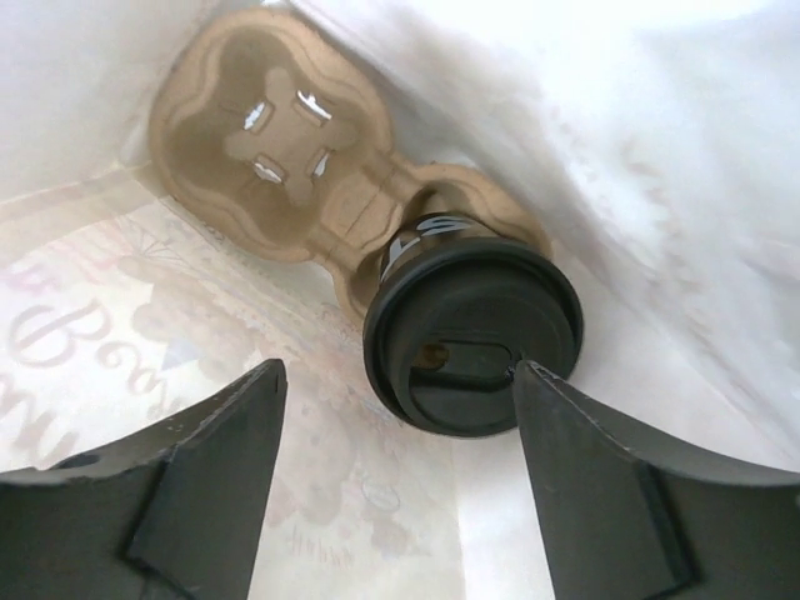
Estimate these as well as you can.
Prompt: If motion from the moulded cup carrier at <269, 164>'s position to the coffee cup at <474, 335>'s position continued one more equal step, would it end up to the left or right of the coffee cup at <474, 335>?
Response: Right.

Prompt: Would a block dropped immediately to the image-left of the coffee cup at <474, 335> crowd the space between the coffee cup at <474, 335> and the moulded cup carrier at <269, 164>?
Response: Yes.

